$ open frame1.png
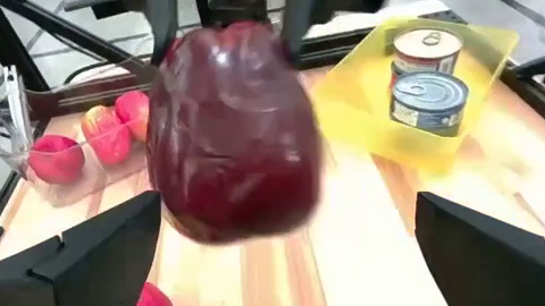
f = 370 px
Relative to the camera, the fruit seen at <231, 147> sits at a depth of 4 inches.
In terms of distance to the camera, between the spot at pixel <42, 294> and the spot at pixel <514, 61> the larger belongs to the spot at pixel <514, 61>.
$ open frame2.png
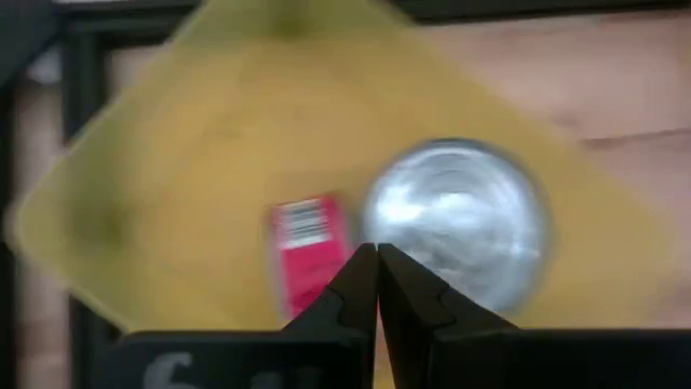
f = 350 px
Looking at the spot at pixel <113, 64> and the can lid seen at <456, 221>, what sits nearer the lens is the can lid seen at <456, 221>.
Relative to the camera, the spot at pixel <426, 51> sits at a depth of 10 inches.
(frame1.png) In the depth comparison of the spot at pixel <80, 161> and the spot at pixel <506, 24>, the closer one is the spot at pixel <80, 161>.
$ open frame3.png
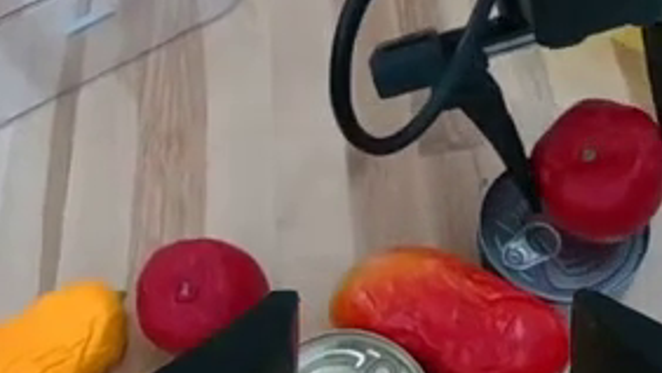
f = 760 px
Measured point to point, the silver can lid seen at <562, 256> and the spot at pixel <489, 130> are 3 inches apart.
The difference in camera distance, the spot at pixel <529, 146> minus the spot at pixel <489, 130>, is 4 inches.
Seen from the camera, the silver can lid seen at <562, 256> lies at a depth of 15 inches.
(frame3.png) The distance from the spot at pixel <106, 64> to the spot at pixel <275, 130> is 5 inches.
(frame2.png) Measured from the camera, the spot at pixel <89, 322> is 8 inches away.
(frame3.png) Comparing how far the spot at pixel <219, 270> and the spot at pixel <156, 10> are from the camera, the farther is the spot at pixel <156, 10>.
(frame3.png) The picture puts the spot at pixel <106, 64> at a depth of 21 inches.
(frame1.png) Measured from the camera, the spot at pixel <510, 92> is 21 inches away.
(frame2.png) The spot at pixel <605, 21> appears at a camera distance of 10 inches.
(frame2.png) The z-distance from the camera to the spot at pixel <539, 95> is 10 inches.
